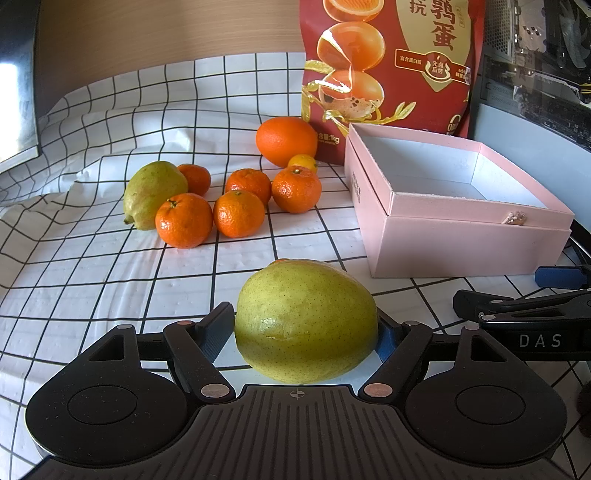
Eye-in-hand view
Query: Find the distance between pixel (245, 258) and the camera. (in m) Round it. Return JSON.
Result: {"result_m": 0.21}
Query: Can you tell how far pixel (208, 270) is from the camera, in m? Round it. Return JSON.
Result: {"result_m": 0.20}
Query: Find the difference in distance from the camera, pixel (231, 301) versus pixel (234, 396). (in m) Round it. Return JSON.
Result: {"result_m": 0.11}
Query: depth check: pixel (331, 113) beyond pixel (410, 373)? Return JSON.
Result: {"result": true}
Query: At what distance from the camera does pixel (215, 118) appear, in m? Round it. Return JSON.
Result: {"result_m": 0.34}
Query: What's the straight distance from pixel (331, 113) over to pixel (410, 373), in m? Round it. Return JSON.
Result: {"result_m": 0.34}
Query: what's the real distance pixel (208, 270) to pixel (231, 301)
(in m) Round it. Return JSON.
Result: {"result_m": 0.04}
